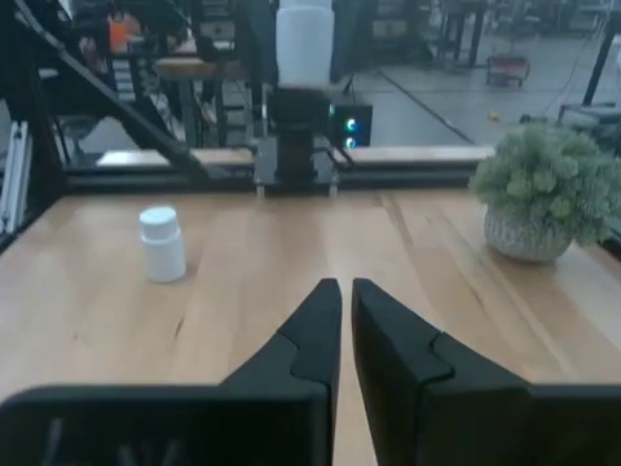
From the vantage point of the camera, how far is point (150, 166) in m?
0.66

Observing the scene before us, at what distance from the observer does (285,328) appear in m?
0.08

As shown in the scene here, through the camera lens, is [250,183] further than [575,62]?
No

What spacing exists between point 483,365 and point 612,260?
1.720 ft

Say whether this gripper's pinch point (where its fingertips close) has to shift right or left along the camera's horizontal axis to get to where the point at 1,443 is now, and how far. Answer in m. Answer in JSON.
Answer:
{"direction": "left", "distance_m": 0.037}

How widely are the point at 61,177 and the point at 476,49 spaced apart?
500.4 cm

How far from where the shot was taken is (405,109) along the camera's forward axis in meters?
4.29

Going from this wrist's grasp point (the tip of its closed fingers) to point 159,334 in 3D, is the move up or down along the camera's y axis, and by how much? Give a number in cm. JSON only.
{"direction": "down", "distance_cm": 7.1}

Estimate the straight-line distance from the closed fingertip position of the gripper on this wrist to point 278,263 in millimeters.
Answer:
363

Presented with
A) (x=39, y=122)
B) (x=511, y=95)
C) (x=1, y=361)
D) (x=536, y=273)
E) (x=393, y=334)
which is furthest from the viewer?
(x=511, y=95)

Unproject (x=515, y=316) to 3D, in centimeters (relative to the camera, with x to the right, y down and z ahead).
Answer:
(19.4, 7.9, 39.5)

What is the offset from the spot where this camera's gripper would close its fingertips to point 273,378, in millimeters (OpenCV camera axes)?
(-15, 2, -50)

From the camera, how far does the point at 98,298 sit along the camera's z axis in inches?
16.15

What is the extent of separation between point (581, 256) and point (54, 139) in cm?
69.3

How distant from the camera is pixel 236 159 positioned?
711 mm

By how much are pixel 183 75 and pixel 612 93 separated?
399.3 cm

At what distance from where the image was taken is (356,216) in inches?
22.40

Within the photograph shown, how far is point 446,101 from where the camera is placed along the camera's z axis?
4342 millimetres

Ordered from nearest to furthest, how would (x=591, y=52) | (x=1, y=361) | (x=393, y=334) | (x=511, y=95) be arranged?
(x=393, y=334) < (x=1, y=361) < (x=591, y=52) < (x=511, y=95)

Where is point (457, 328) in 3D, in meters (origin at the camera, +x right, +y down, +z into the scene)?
(0.133, 0.086, 0.380)

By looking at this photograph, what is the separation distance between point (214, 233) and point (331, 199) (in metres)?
0.18

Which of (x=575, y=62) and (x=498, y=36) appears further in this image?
(x=498, y=36)

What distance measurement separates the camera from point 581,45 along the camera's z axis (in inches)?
160.62

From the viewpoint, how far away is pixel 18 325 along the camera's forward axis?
1.232 feet

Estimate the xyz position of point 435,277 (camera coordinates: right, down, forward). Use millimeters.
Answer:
(133, 48, 448)

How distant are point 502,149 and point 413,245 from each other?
14.5cm

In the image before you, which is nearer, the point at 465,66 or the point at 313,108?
the point at 313,108
